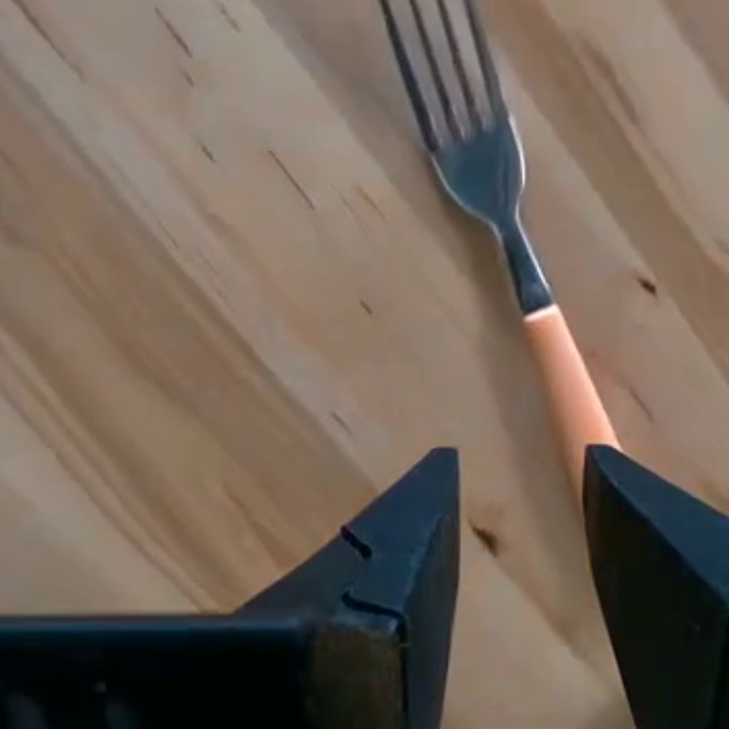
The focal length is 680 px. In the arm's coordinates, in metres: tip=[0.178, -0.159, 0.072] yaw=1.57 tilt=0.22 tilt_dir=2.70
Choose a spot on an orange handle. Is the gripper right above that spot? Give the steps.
Orange handle: at (583, 422)
Spot straight below the gripper: (471, 374)
Gap right in the image: about 0.034 m
Gap up in the image: about -0.015 m
Image right, in the arm's axes = (cos(yaw), sin(yaw)) = (cos(1.57), sin(1.57)) = (0.001, 1.000)
Image up, in the arm's axes = (-sin(yaw), cos(yaw)) = (-1.000, 0.001)
Move = gap right * image right + gap up * image up = 0.034 * (0.001, 1.000) + (-0.015) * (-1.000, 0.001) = (0.015, 0.034) m
New position = tip + move = (0.178, -0.159) + (0.015, 0.034) = (0.193, -0.125) m
Distance to move = sqrt(0.015^2 + 0.034^2) = 0.037 m
Lined up (within 0.02 m)? 0.037 >= 0.02, so no
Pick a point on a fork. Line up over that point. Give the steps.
Fork: at (467, 129)
Spot straight below the gripper: (471, 374)
Gap right in the image: about -0.001 m
Gap up in the image: about 0.069 m
Image right, in the arm's axes = (cos(yaw), sin(yaw)) = (cos(1.57), sin(1.57)) = (0.001, 1.000)
Image up, in the arm's axes = (-sin(yaw), cos(yaw)) = (-1.000, 0.001)
Move = gap right * image right + gap up * image up = -0.001 * (0.001, 1.000) + 0.069 * (-1.000, 0.001) = (-0.069, -0.001) m
New position = tip + move = (0.178, -0.159) + (-0.069, -0.001) = (0.109, -0.160) m
Distance to move = sqrt((-0.069)^2 + (-0.001)^2) = 0.069 m
Lined up before the move (within 0.02 m)? 0.069 >= 0.02, so no
